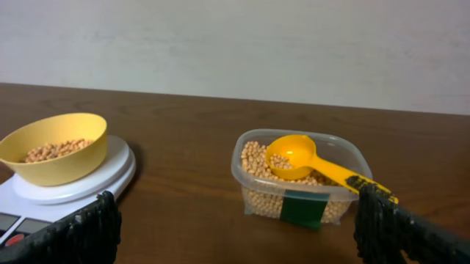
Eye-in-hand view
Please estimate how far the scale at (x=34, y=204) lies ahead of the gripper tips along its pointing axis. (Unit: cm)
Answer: 14.2 cm
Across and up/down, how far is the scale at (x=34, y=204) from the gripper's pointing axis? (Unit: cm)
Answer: left: 23.3 cm and down: 12.4 cm
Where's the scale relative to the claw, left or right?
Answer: left
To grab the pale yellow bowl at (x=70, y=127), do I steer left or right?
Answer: left
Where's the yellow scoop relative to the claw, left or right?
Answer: right
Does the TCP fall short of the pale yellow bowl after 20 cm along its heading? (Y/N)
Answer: Y
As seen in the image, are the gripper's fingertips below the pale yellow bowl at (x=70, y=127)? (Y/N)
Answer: Y
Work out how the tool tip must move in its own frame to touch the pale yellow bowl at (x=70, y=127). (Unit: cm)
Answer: left: 23.7 cm, down: 6.7 cm and forward: 24.1 cm
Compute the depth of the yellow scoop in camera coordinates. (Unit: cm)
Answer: 32.4 cm
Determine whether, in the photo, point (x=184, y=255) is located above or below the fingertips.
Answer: below
